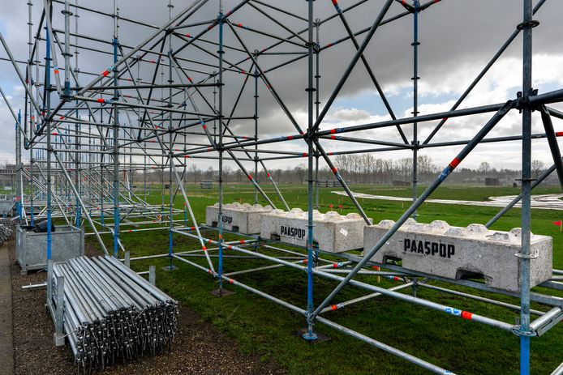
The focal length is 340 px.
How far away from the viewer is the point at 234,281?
262 inches

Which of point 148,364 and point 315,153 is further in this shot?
point 315,153

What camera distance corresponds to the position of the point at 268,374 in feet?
13.8

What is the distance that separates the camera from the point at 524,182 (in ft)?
9.38

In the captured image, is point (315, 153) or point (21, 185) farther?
point (21, 185)

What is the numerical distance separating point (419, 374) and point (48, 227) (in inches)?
320

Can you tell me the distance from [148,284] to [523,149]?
206 inches

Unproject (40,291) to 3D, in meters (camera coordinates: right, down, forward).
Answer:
(-5.28, 2.30, 7.38)

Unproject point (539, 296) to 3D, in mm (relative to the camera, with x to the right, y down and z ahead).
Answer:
(2424, 1028, 3158)

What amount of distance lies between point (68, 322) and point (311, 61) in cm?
509

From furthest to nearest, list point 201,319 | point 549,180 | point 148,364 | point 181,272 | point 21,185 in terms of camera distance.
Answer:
point 549,180 → point 21,185 → point 181,272 → point 201,319 → point 148,364

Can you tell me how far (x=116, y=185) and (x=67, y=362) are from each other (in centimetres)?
480

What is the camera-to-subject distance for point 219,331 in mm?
5391

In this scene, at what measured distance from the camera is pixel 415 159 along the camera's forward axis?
6.28 metres

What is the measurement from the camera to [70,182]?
7523 millimetres

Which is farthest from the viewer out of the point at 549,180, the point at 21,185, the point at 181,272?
the point at 549,180

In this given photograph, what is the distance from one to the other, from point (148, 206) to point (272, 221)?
35.5 ft

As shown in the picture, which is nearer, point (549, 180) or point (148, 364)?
point (148, 364)

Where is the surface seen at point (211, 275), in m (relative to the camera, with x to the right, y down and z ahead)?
(-1.76, 2.22, 8.46)

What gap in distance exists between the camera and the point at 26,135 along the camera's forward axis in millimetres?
10500

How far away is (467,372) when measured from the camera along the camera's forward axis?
4.18m

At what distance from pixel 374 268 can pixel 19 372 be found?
7.12m

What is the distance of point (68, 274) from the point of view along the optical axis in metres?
6.19
